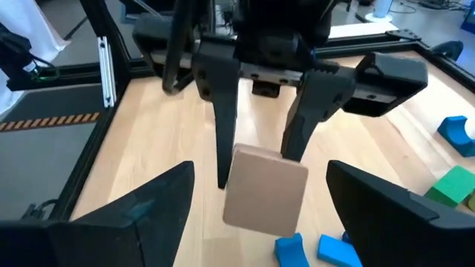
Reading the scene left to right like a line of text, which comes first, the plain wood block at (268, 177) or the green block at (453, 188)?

The plain wood block

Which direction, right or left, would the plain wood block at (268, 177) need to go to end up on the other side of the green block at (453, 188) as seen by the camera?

Right

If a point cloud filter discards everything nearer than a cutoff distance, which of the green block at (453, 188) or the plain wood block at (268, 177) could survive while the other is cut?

The green block

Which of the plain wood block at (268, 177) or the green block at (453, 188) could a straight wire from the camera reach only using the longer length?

The green block

